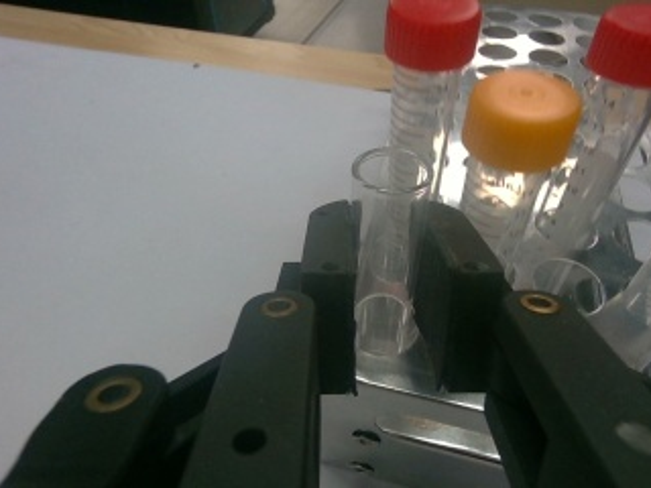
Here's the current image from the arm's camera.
Q1. If the red cap at (432, 25) were pushed directly toward the centre of the photo, which way would it move in the image, left or right?
A1. left

Q2. Tearing strips off a print of this image starting at its bottom, which of the red cap at (432, 25) or the orange-capped tube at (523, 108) is torn away first?
A2. the orange-capped tube

Q3. Does the orange-capped tube come after or before the image centre in a right-to-left scan?
A3. before

